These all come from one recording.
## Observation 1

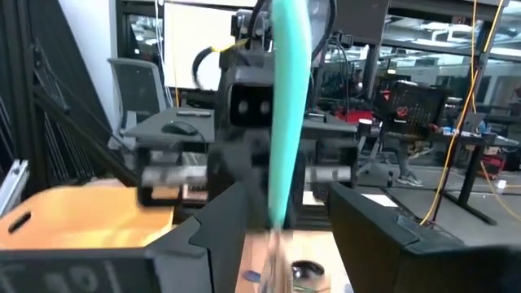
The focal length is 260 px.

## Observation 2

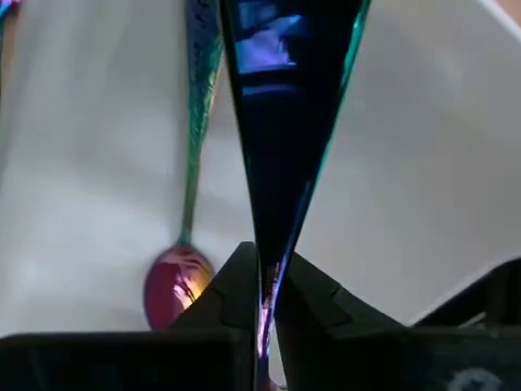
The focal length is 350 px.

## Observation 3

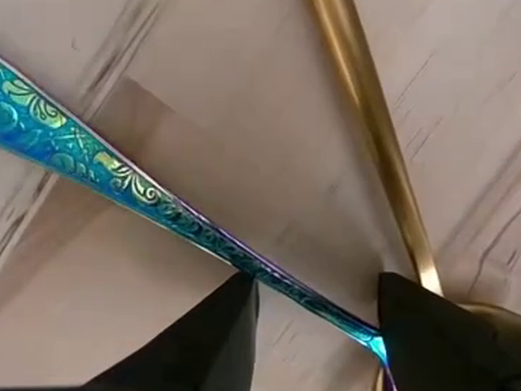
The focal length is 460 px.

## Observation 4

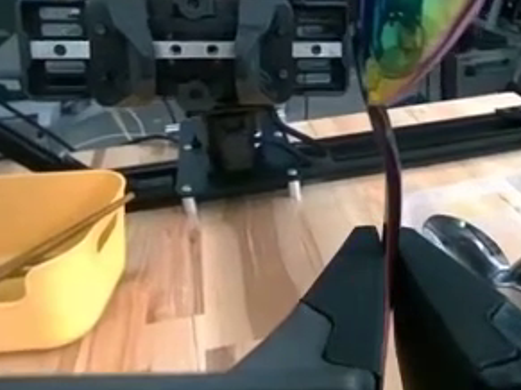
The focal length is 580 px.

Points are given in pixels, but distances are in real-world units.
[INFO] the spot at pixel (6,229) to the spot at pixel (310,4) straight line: 0.3 meters
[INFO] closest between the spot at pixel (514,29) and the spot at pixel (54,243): the spot at pixel (54,243)
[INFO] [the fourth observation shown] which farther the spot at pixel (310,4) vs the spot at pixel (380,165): the spot at pixel (380,165)
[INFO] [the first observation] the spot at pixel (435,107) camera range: 2.0 meters
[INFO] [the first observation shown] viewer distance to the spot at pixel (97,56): 2.7 meters
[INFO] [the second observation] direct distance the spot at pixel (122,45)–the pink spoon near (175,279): 0.1 meters
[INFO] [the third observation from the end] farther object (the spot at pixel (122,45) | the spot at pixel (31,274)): the spot at pixel (31,274)
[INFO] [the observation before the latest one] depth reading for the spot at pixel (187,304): 0.1 meters
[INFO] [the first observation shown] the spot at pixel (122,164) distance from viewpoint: 0.5 meters
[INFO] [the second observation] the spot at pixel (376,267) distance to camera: 0.2 meters
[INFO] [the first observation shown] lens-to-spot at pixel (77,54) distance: 2.6 meters
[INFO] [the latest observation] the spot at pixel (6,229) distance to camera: 0.5 meters
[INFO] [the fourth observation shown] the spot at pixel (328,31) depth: 0.3 meters
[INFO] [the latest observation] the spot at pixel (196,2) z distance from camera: 0.3 meters
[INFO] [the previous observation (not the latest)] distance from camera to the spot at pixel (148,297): 0.1 meters
